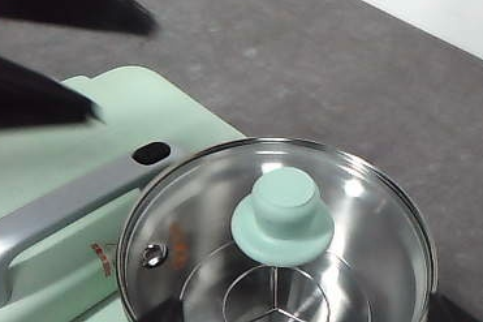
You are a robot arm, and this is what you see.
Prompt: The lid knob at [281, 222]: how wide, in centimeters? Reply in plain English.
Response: To grasp the lid knob at [281, 222], the gripper must open about 4.5 centimeters.

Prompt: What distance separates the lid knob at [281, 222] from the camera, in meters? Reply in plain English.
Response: Relative to the camera, the lid knob at [281, 222] sits at a depth of 0.260 meters.

